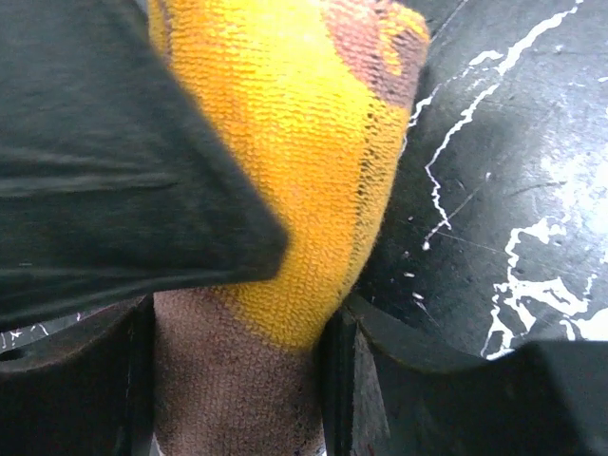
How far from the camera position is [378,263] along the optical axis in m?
0.146

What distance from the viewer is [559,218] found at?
0.410 ft

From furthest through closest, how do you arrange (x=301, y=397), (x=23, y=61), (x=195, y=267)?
(x=301, y=397) → (x=195, y=267) → (x=23, y=61)

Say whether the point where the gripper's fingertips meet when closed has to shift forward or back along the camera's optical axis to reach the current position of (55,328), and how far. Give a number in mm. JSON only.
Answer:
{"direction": "forward", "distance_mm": 73}

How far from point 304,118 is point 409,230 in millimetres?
73

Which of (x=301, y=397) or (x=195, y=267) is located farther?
(x=301, y=397)

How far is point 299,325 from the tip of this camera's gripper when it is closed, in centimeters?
5.6

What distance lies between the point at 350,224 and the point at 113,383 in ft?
0.194

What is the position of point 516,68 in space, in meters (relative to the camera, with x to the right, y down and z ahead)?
(0.060, -0.045, 0.122)

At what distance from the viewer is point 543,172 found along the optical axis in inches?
4.89

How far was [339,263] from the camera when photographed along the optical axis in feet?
0.312

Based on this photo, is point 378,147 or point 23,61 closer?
point 23,61

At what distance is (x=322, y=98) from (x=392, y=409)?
0.184ft

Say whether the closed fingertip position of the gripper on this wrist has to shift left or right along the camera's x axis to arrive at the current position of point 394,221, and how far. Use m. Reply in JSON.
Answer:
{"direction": "right", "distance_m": 0.052}

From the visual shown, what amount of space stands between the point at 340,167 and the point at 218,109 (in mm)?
27

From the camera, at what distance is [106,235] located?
6.6 centimetres

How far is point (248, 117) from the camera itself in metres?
0.077

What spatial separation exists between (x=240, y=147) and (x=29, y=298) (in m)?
0.045

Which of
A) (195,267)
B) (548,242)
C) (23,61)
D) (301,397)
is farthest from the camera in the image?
(548,242)

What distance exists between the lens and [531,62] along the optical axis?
0.395 ft

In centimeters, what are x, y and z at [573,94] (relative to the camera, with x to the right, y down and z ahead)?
(7.3, -3.6, 11.8)

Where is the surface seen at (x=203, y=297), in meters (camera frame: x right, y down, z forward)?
(-0.022, 0.016, 0.090)

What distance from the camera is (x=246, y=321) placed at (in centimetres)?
9.1

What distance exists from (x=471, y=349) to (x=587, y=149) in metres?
0.069

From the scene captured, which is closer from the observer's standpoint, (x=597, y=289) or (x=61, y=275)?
(x=61, y=275)

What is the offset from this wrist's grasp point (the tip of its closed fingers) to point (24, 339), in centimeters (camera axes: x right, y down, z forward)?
(-14.8, 4.9, 8.6)

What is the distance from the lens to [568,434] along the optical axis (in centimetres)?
3.5
